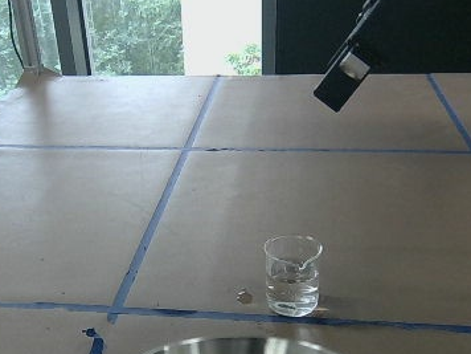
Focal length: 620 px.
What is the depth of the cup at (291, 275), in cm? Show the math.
True size ≈ 4.4 cm
Opposite edges: (266, 275), (318, 275)
Size in pixels = 318 - 266 = 52 px
Distance from the camera = focal length * true size / size in pixels = 620 * 4.4 / 52 = 52.5 cm
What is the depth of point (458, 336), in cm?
50.9
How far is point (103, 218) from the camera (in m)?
0.725
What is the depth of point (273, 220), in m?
0.699
